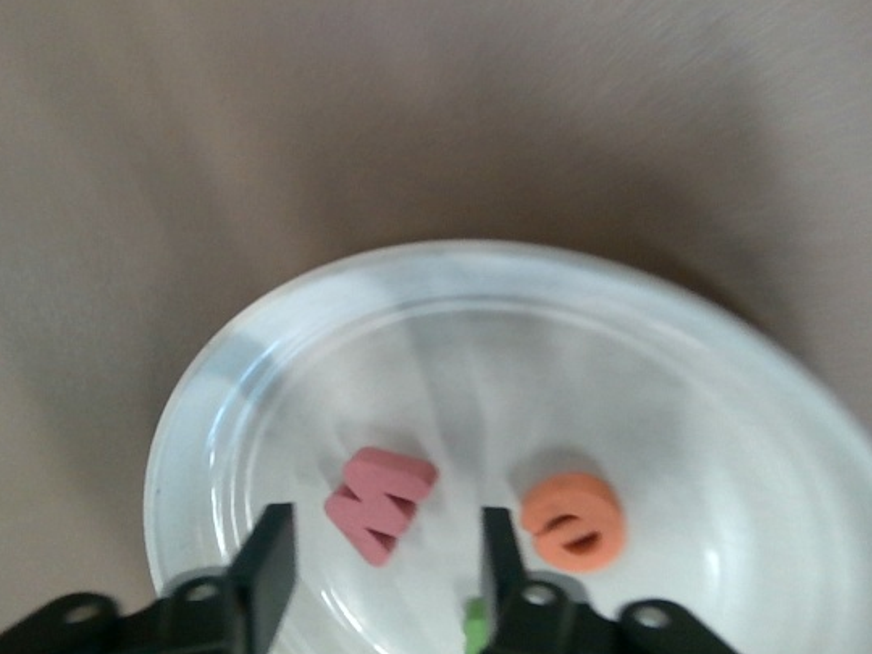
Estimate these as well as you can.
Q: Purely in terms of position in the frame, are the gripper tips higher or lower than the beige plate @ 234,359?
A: Lower
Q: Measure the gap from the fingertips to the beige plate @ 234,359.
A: About 6.2 cm
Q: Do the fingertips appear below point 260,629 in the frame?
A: No
